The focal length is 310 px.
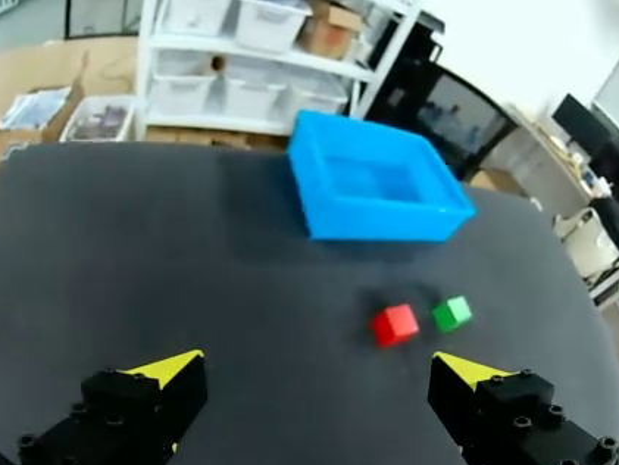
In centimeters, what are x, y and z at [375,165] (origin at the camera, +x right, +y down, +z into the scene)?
(10.7, -11.0, 49.1)

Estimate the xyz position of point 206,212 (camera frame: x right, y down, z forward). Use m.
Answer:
(-0.110, -0.022, 0.318)

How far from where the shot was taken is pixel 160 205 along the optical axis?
302 mm

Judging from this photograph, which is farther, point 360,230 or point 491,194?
point 491,194

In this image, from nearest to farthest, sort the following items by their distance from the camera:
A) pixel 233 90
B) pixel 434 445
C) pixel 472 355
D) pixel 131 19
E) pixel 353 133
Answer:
pixel 434 445, pixel 472 355, pixel 353 133, pixel 233 90, pixel 131 19

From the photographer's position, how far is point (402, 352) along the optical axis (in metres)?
0.293

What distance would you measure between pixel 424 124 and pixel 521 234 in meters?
0.755

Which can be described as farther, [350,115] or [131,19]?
[131,19]

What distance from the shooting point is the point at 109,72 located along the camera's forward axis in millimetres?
1698

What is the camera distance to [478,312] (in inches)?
14.57

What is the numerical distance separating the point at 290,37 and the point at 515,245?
1133 mm

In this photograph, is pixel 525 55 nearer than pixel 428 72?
No

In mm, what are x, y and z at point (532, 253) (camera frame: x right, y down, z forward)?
(477, 42, 538)

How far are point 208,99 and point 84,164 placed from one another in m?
1.258

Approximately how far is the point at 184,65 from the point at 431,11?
1.509m

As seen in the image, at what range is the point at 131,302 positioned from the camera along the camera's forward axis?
228mm

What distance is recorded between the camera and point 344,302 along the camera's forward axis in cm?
30.9

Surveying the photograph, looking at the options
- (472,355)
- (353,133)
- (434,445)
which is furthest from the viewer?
(353,133)

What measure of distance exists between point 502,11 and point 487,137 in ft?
4.685

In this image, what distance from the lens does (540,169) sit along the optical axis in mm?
2565

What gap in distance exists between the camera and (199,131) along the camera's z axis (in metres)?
1.457

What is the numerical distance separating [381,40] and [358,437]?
75.65 inches

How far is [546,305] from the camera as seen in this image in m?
0.445
